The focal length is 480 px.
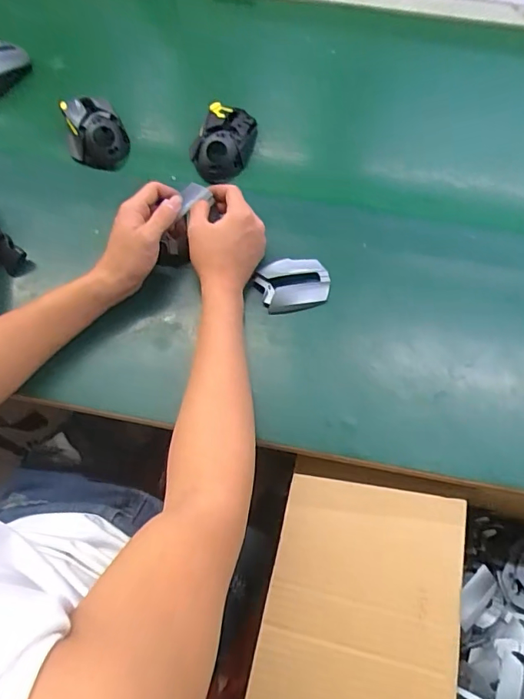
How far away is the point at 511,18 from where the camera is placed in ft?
2.35

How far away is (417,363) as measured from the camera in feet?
1.71

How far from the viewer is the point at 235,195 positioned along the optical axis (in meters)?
0.52

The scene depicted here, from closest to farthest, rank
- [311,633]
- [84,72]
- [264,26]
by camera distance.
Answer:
[311,633] < [264,26] < [84,72]

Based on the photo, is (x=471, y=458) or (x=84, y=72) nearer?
(x=471, y=458)

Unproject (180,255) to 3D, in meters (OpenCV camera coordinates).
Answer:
(-0.092, -0.107, 0.548)

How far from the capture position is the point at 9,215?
568mm

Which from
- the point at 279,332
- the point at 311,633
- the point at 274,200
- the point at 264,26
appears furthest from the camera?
the point at 264,26

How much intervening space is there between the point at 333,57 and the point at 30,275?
541 millimetres

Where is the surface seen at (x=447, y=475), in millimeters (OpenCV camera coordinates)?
(183, 124, 478)

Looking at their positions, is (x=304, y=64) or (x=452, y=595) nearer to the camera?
(x=452, y=595)

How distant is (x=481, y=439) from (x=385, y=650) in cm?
22.0

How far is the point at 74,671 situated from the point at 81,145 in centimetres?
59.0

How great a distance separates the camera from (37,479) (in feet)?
1.88

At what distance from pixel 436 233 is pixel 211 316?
29.7 centimetres

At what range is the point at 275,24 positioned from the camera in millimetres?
724

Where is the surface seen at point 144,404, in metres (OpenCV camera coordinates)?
(-0.126, 0.059, 0.519)

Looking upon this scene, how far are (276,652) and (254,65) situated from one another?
803 mm

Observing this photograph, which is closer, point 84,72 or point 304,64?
point 304,64

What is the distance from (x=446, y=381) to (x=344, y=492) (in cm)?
16.1

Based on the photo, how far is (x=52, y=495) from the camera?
557 millimetres

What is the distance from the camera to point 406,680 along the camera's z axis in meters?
0.43

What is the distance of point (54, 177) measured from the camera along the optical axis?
1.955 feet
